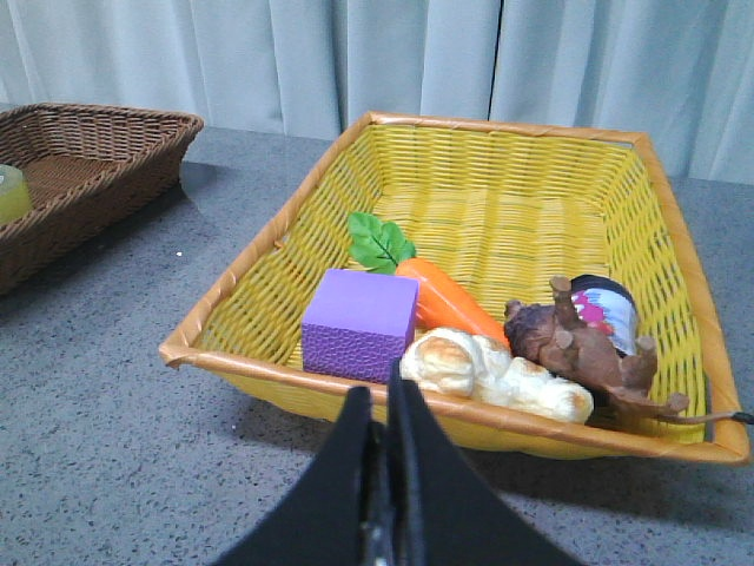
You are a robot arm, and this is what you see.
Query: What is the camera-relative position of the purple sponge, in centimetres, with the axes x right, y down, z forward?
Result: (-0.9, 3.1, 31.9)
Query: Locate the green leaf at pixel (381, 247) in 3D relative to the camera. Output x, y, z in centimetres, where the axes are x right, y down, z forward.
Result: (0.6, -1.7, 43.2)
